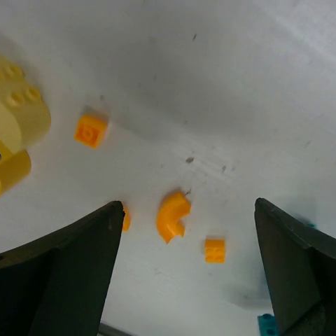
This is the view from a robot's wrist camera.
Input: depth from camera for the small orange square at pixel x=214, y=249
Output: Its depth is about 220 millimeters.
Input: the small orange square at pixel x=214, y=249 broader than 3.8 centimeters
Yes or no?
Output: no
